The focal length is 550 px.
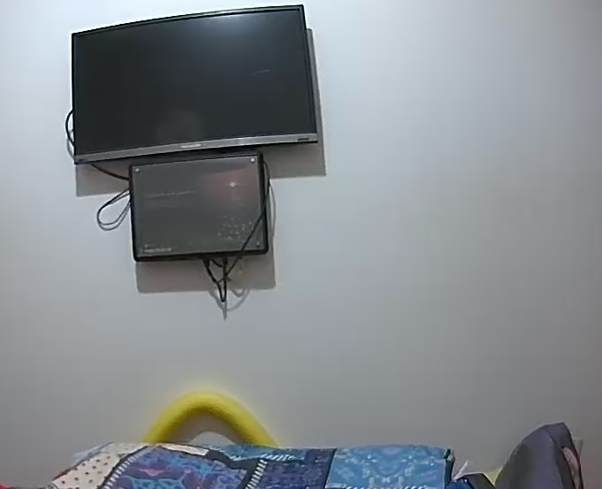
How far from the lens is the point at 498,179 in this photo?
5.415 feet

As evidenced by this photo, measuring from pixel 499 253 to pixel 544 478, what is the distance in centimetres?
69.6

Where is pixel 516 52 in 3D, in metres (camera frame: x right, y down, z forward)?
(0.738, -0.658, 1.668)

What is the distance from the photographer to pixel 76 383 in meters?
1.591

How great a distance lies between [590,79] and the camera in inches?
66.01

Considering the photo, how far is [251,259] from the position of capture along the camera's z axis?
5.328 feet

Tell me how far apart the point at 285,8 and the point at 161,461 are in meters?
1.334

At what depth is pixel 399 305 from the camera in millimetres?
1629

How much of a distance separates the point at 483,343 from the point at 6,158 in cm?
164.8

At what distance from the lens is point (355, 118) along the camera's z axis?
1.645 metres

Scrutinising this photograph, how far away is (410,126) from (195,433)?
115.6 cm

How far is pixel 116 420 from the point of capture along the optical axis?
159.2cm

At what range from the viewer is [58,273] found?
1601mm

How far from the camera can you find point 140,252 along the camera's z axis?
60.57 inches

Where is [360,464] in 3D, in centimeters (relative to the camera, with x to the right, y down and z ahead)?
(10.4, 35.0, 83.0)

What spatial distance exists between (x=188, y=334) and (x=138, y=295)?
0.196 m

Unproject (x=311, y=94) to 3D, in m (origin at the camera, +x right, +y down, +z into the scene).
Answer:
(0.040, -0.444, 1.578)

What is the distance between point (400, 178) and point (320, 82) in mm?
376
